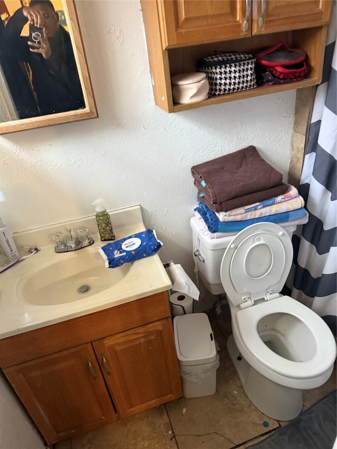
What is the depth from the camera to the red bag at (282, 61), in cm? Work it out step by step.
Edges: (255, 65), (308, 65)
True size across the view ≈ 19.7 cm
Size in the image = 308 − 255 = 53 px
Focal length ≈ 310 px
Depth = focal length × true size / size in the image = 310 × 19.7 / 53 = 115.2 cm
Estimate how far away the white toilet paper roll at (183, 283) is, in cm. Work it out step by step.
Edges: (169, 262), (197, 301)
True size across the view ≈ 19.3 cm
Size in the image = √((197 − 169)² + (301 − 262)²) = 48 px
Depth = focal length × true size / size in the image = 310 × 19.3 / 48 = 124.6 cm
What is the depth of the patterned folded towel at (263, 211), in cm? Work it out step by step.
Edges: (221, 221), (303, 199)
True size across the view ≈ 35.3 cm
Size in the image = √((303 − 221)² + (221 − 199)²) = 85 px
Depth = focal length × true size / size in the image = 310 × 35.3 / 85 = 128.7 cm
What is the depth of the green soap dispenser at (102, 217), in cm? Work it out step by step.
Edges: (98, 199), (108, 241)
True size across the view ≈ 17.7 cm
Size in the image = √((108 − 98)² + (241 − 199)²) = 43 px
Depth = focal length × true size / size in the image = 310 × 17.7 / 43 = 127.6 cm
